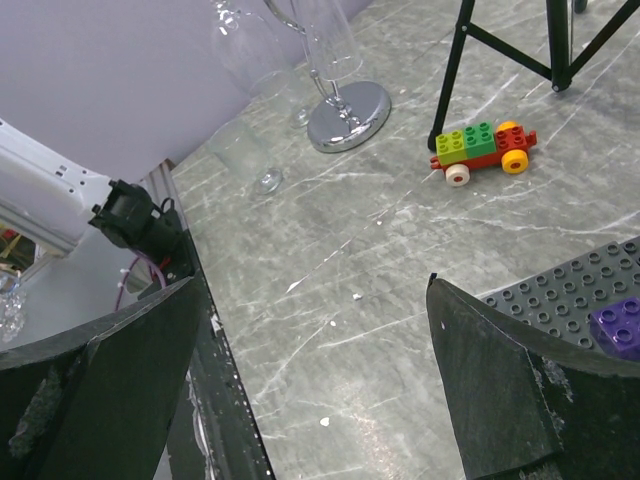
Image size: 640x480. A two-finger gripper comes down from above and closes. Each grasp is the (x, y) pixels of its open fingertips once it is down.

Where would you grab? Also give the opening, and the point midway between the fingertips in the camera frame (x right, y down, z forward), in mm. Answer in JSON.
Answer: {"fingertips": [[218, 167], [259, 130]], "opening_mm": 90, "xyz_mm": [-146, -147, 649]}

